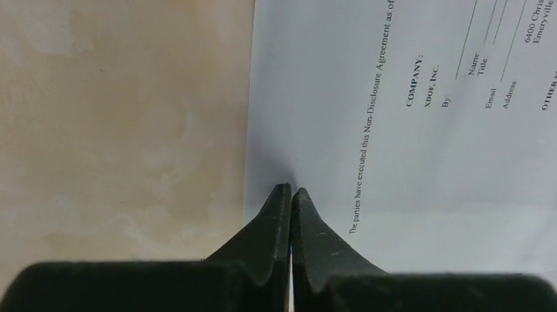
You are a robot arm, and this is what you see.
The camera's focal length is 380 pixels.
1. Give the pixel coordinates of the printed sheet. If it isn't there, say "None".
456,139
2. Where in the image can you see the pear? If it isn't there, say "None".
None
